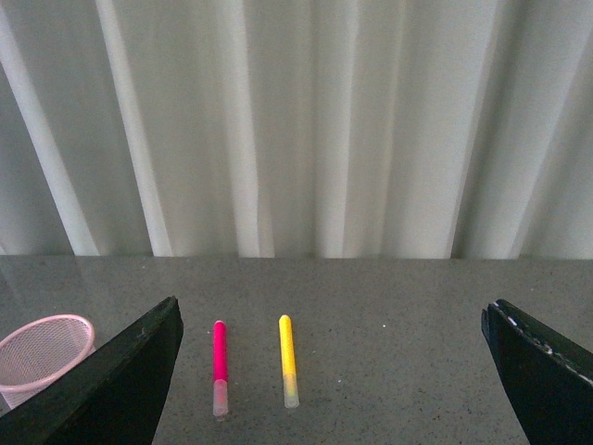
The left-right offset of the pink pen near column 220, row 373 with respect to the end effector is 9.6 cm left.
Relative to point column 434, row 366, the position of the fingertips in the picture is higher.
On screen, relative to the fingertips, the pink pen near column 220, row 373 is lower.
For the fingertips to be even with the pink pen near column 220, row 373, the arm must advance 20.7 cm.
